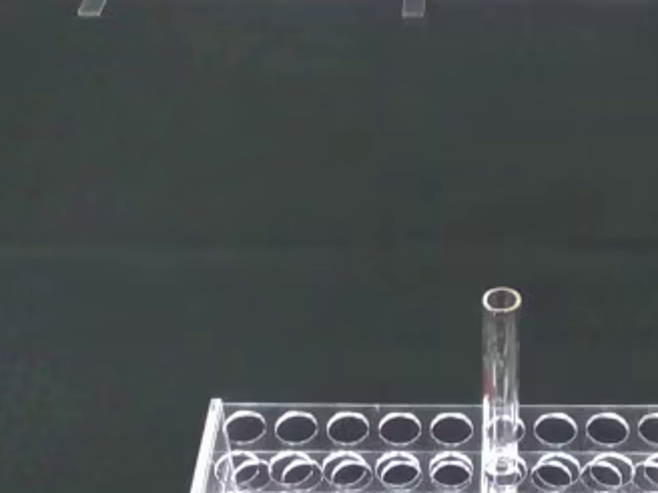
Does the point at [330, 387] lie beyond 520 mm of the camera?
yes
Which of the point at [538, 389] and the point at [438, 231] is at the greater distance from the camera?
the point at [438, 231]
Give a pixel on the test tube, and its distance along the optical axis in millimetres.
[502, 369], 516 mm
